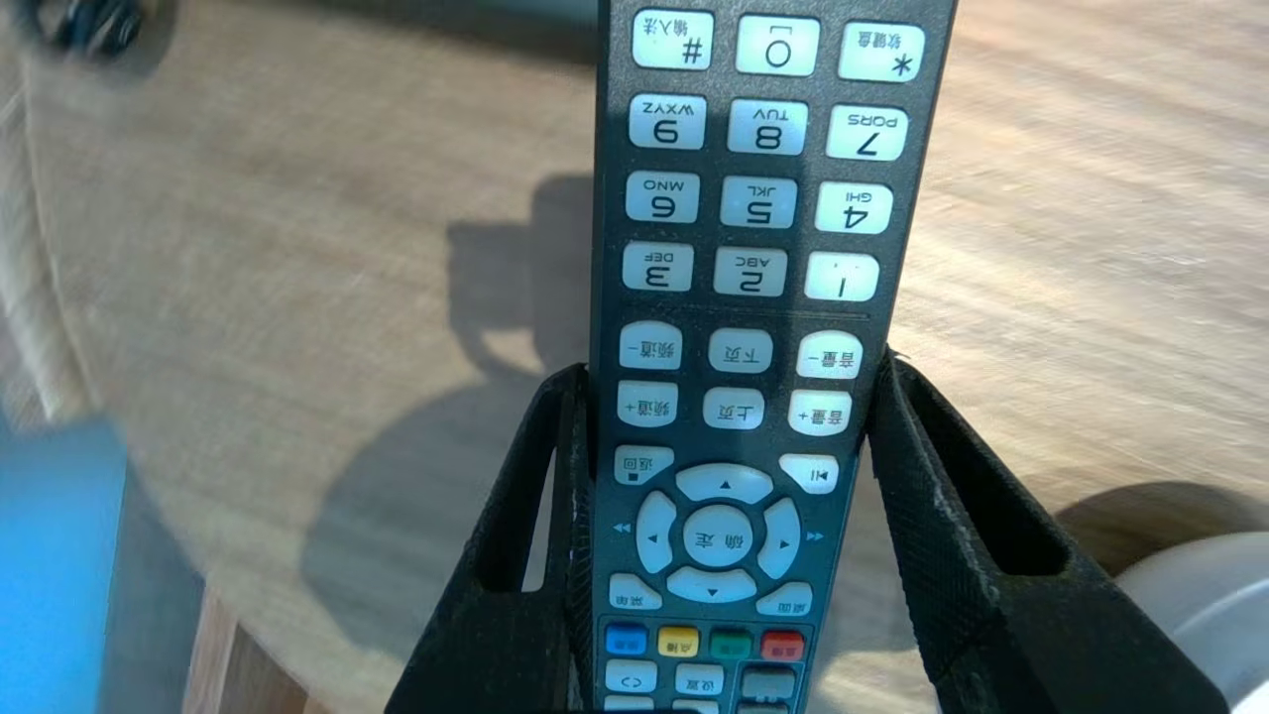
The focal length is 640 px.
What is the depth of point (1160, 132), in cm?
13.2
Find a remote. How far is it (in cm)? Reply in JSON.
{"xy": [768, 92], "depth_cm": 8.7}
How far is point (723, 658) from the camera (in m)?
0.12
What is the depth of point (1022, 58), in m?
0.13
